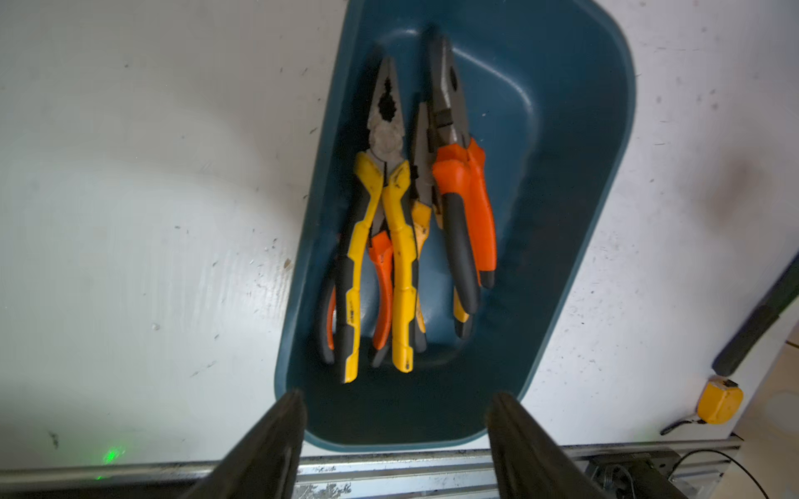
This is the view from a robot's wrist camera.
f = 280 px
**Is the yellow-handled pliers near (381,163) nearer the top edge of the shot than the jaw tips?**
Yes.

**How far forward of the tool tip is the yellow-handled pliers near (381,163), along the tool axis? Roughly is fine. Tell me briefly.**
About 10 centimetres.

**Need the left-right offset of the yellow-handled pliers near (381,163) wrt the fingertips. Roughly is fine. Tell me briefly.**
Just about 1 centimetre to the left.

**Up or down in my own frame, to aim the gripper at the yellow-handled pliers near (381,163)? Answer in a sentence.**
Shift up.

